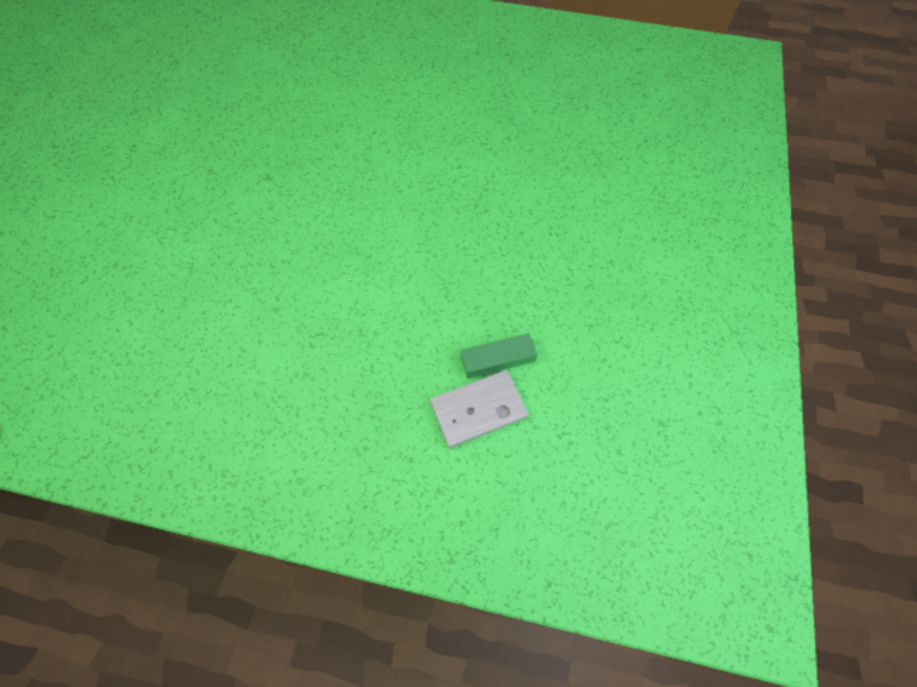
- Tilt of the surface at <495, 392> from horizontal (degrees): 0
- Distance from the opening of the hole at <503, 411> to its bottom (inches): 0.3
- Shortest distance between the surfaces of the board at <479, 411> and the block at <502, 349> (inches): 0.2
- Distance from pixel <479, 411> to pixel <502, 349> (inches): 2.7
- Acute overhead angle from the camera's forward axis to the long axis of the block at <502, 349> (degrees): 74
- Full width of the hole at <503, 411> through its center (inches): 0.6
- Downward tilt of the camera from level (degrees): 65
